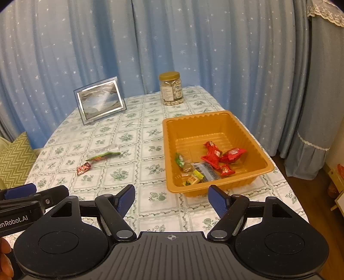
Q: Checking: how far is the spot at x=62, y=97 from my camera right now? Use centimetres. Tell me briefly.
A: Roughly 86.4 cm.
Q: What is the Euclidean distance between the orange tray at x=217, y=120 and the spot at x=190, y=194? Use centimetres. Tell me briefly.
A: About 26.7 cm, straight-line.
Q: Can you tell me whether the spot at x=229, y=193 or the orange tray at x=217, y=120 is closer to the camera? Tell me briefly.
A: The spot at x=229, y=193 is closest.
Q: Compute the depth of the spot at x=117, y=73 in camera coordinates. Use centimetres. Tell me briefly.
A: 87.7 cm.
Q: Tell me the distance between the camera and the spot at x=266, y=58. Use centimetres. Tell me briefly.
A: Approximately 89.1 cm.
Q: what depth is the spot at x=103, y=103 at
Use centimetres. Tell me briefly.
A: Around 68.0 cm.
Q: how far is it the spot at x=229, y=193 to the spot at x=62, y=97
Use centimetres. Tell me briefly.
A: About 110.9 cm, straight-line.
Q: Camera-to-spot at x=190, y=194 range? Use centimetres. Tell me briefly.
A: 32.2 cm from the camera.
